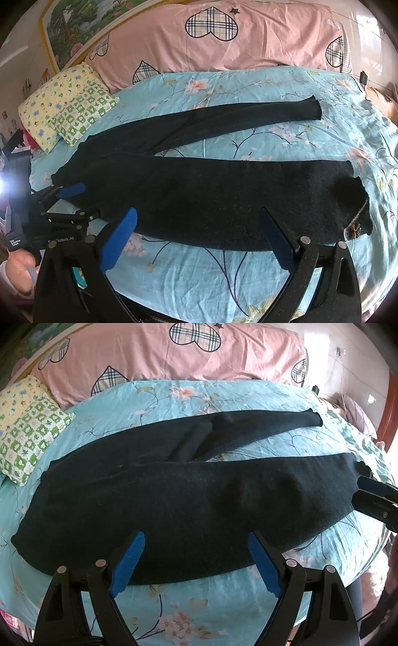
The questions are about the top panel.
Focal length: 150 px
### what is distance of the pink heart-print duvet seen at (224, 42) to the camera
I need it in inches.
About 18.5 inches.

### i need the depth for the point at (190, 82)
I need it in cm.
About 53.4 centimeters.

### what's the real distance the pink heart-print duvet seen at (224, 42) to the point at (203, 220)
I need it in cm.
About 64.1 centimeters.

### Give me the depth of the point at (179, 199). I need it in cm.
About 18.8 centimeters.

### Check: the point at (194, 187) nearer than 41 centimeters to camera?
Yep.

